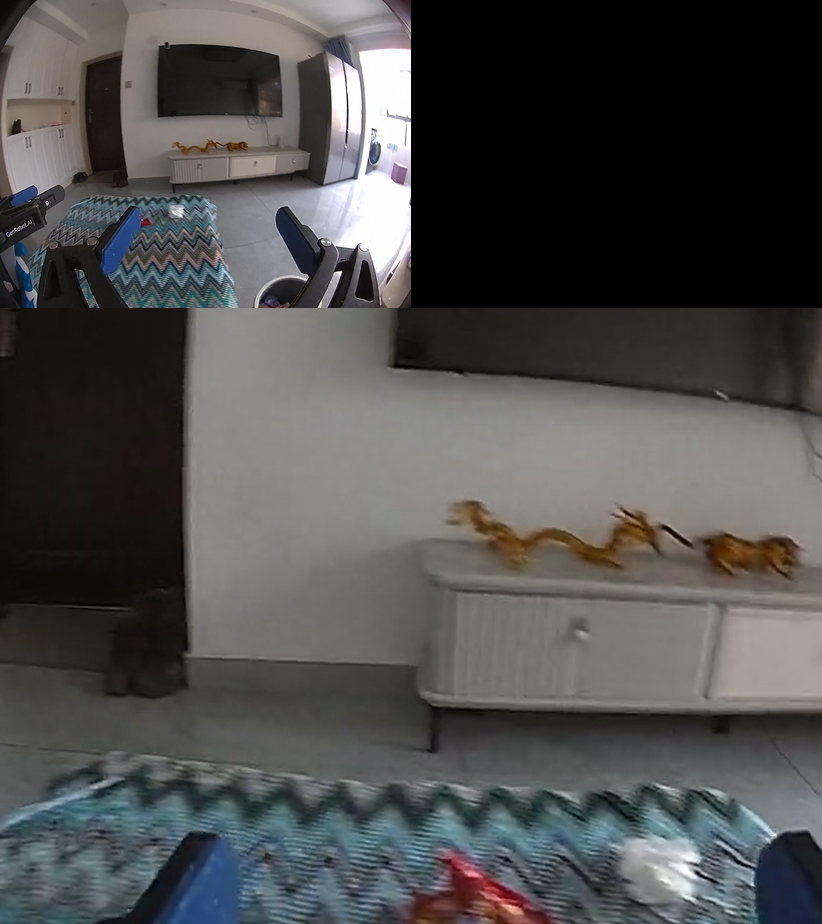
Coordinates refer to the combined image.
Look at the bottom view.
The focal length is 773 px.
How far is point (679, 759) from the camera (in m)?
1.726
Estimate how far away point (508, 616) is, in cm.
160.3
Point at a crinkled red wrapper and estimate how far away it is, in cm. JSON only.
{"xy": [465, 914], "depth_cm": 42.8}
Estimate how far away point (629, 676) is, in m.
1.681
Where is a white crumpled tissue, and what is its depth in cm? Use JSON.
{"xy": [662, 866], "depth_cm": 50.3}
